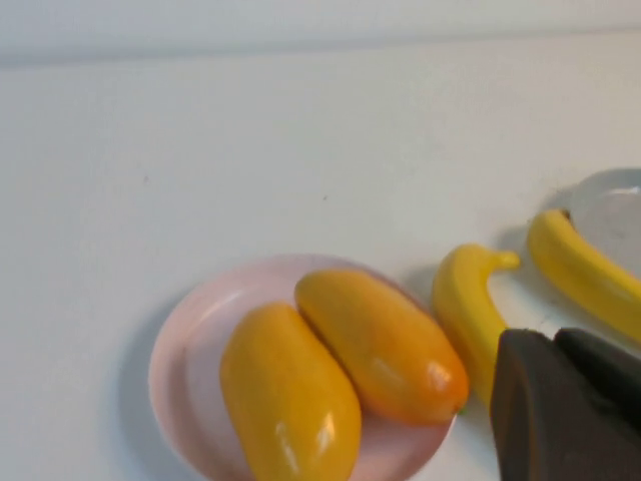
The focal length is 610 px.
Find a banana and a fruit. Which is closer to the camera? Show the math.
Banana: pixel (582, 273), depth ≈ 41.4 cm
Fruit: pixel (290, 396), depth ≈ 29.5 cm
Compare the depths: 29.5 < 41.4
Answer: fruit
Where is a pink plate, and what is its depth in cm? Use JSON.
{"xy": [187, 405], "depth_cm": 34.8}
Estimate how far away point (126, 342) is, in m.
0.382
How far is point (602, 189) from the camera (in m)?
0.538
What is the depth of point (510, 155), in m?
0.570
